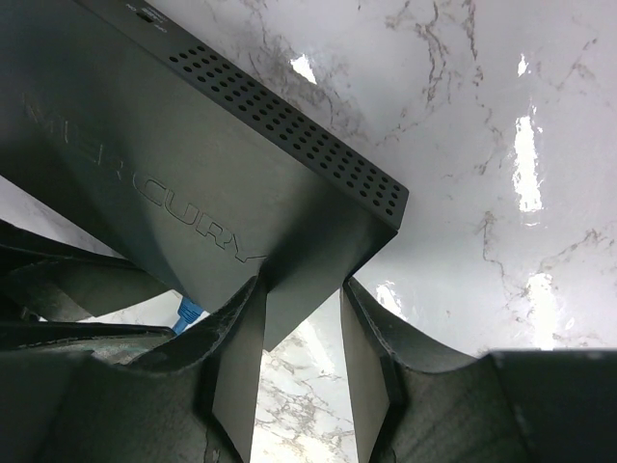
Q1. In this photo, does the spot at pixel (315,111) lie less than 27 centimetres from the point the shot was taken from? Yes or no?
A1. Yes.

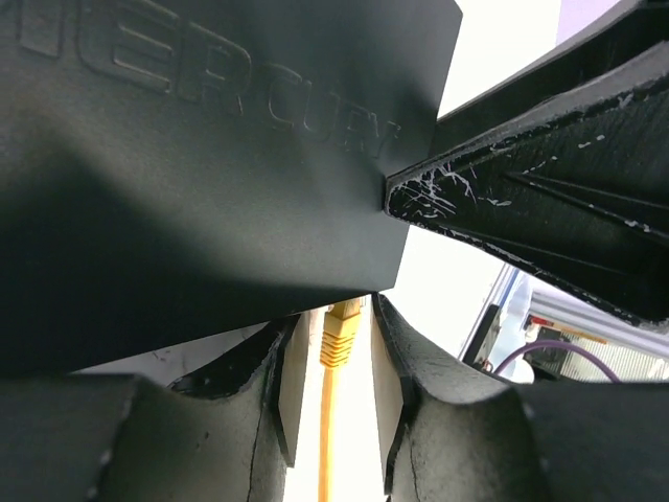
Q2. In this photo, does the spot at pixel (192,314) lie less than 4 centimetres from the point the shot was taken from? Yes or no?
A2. No.

